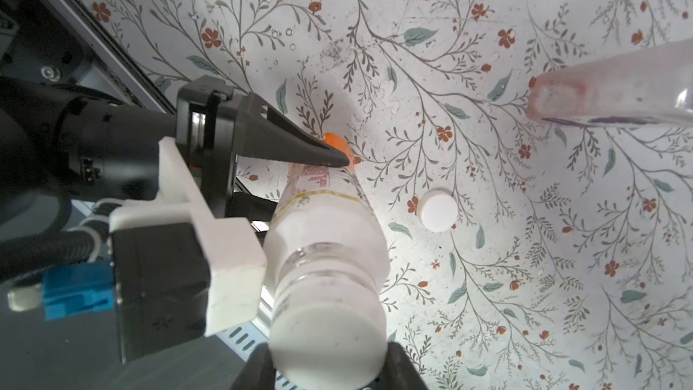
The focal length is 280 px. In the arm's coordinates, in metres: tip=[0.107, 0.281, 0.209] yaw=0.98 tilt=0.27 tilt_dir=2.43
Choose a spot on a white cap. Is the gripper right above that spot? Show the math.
White cap: pixel (327, 348)
Spot straight below the gripper: (330, 360)
Error right in the picture ~ -0.001 m
Error up in the picture ~ 0.009 m
Picture right, in the arm's axes = (cos(yaw), sin(yaw)) = (cos(0.98), sin(0.98)) = (0.557, 0.830)
Picture up, in the arm's axes = (-sin(yaw), cos(yaw)) = (-0.830, 0.557)
Move = error right * picture right + error up * picture up = -0.001 * (0.557, 0.830) + 0.009 * (-0.830, 0.557) = (-0.008, 0.004) m
Target = tip + move = (0.107, 0.281) + (-0.008, 0.004) = (0.099, 0.285) m
Distance to move = sqrt((-0.008)**2 + 0.004**2) = 0.009 m
Lined up (within 0.02 m)? 0.009 < 0.02, so yes
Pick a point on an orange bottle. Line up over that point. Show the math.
Orange bottle: pixel (323, 239)
Spot straight below the gripper: (330, 360)
Error right in the picture ~ -0.003 m
Error up in the picture ~ 0.034 m
Picture right, in the arm's axes = (cos(yaw), sin(yaw)) = (cos(0.98), sin(0.98)) = (0.557, 0.830)
Picture up, in the arm's axes = (-sin(yaw), cos(yaw)) = (-0.830, 0.557)
Move = error right * picture right + error up * picture up = -0.003 * (0.557, 0.830) + 0.034 * (-0.830, 0.557) = (-0.030, 0.016) m
Target = tip + move = (0.107, 0.281) + (-0.030, 0.016) = (0.077, 0.297) m
Distance to move = sqrt((-0.030)**2 + 0.016**2) = 0.034 m
Lined up before the move (within 0.02 m)? 0.034 >= 0.02, so no
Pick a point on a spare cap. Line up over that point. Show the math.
Spare cap: pixel (434, 209)
Spot straight below the gripper: (330, 360)
Error right in the picture ~ 0.113 m
Error up in the picture ~ 0.009 m
Picture right, in the arm's axes = (cos(yaw), sin(yaw)) = (cos(0.98), sin(0.98)) = (0.557, 0.830)
Picture up, in the arm's axes = (-sin(yaw), cos(yaw)) = (-0.830, 0.557)
Move = error right * picture right + error up * picture up = 0.113 * (0.557, 0.830) + 0.009 * (-0.830, 0.557) = (0.055, 0.099) m
Target = tip + move = (0.107, 0.281) + (0.055, 0.099) = (0.162, 0.380) m
Distance to move = sqrt(0.055**2 + 0.099**2) = 0.113 m
Lined up before the move (within 0.02 m)? 0.113 >= 0.02, so no
